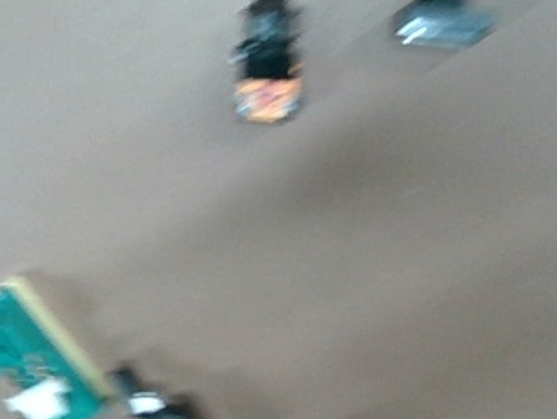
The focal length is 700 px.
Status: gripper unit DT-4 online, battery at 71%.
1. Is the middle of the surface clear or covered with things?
The middle of the surface is clear, with only soft shadows on it.
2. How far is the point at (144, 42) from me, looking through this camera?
roughly 44.5 cm
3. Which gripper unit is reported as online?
DT-4
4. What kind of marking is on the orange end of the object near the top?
Blurry reddish and pale patches
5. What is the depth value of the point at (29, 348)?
roughly 47.7 cm
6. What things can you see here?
There is a green item with a pale yellowish edge, a black and orange object, a shiny bluish-grey object, and a dark object with a white patch, all on a brownish-grey surface.
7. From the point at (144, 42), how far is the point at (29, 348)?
roughly 22.5 cm
